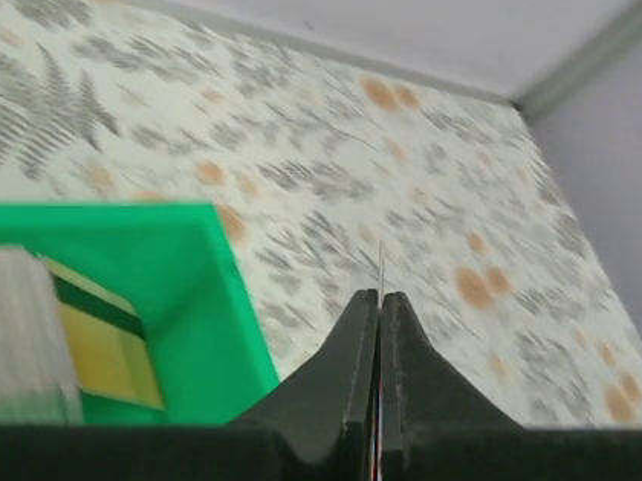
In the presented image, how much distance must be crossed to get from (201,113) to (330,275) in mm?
141

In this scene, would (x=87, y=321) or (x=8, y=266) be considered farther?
(x=87, y=321)

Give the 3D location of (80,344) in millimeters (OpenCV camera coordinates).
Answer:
(-93, 40, 269)

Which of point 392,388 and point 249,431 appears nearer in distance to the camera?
point 249,431

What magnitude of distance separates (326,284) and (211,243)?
0.508 feet

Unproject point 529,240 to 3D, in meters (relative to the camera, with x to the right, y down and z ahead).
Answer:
(0.207, 0.000, 0.632)

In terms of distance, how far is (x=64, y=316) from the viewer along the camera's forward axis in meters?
0.27

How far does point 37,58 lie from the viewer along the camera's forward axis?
400 millimetres

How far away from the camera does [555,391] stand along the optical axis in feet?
1.72

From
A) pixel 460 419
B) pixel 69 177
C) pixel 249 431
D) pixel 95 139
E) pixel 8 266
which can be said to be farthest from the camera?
pixel 95 139

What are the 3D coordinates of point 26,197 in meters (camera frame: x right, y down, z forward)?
(-0.147, -0.022, 0.348)

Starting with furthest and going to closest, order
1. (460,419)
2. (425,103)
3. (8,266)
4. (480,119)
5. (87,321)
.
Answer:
(480,119)
(425,103)
(87,321)
(8,266)
(460,419)

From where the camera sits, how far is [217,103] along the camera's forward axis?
471mm

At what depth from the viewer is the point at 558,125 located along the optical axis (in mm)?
795

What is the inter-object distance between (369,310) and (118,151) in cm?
30.2

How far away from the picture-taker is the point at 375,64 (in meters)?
0.64

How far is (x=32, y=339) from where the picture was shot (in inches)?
9.01

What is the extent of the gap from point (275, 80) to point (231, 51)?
0.04 m

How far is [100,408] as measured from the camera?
0.29 metres

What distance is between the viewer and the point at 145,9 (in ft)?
1.57

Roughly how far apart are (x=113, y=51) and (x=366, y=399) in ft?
1.33

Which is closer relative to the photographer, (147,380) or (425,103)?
(147,380)

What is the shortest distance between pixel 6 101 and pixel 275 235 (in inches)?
6.71
